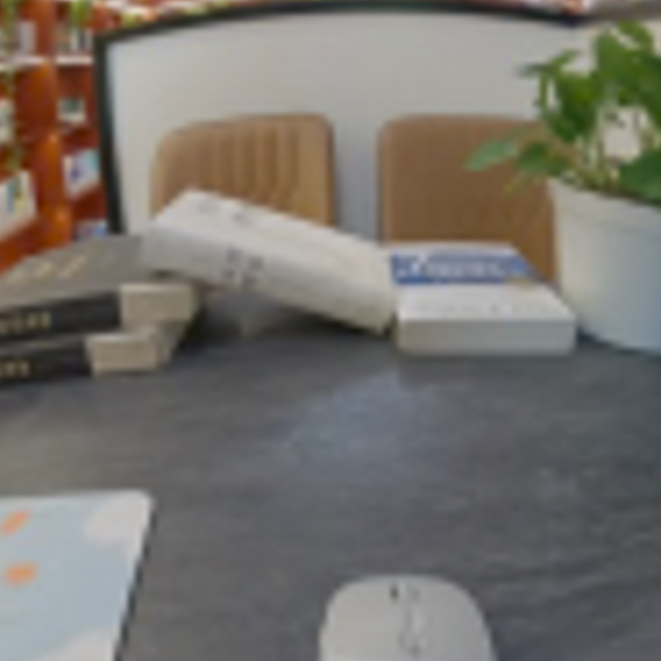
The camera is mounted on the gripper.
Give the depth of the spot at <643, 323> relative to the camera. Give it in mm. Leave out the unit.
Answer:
466
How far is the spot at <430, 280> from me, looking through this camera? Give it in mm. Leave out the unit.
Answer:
545
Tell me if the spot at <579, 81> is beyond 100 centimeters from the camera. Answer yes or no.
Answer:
no
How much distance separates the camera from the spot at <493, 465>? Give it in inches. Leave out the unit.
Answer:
13
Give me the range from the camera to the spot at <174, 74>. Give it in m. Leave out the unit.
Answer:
1.40
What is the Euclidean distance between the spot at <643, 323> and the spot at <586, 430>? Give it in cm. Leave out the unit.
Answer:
15
